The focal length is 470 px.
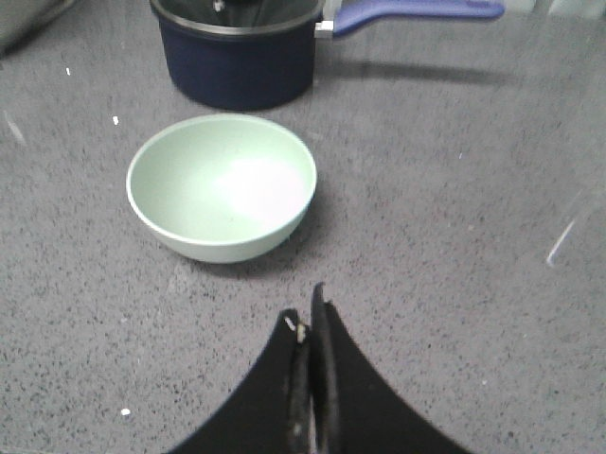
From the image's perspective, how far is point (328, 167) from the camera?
1.390 ft

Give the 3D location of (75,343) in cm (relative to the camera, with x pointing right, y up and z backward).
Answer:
(-14.6, -8.3, -30.5)

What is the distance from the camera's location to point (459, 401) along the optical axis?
290 millimetres

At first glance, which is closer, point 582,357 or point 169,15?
point 582,357

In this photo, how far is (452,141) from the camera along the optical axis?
0.45m

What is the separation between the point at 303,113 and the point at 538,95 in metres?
0.26

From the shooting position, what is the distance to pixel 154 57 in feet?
1.75

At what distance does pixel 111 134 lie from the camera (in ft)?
1.45

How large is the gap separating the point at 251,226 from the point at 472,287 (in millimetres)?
174

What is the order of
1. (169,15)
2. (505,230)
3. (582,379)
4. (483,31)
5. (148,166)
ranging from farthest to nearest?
(483,31), (169,15), (505,230), (148,166), (582,379)

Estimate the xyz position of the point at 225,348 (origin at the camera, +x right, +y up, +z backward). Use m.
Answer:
(-0.048, -0.087, -0.306)

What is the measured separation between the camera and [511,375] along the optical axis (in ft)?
0.99

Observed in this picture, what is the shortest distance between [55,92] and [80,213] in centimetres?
17.8

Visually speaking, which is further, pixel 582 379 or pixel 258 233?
pixel 258 233

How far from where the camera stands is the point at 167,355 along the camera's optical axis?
0.990ft

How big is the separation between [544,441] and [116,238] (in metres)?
0.32

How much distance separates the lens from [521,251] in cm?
36.8

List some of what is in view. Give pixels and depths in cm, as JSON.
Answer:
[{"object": "round pale mint-green bowl", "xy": [222, 185], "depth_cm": 39.7}]
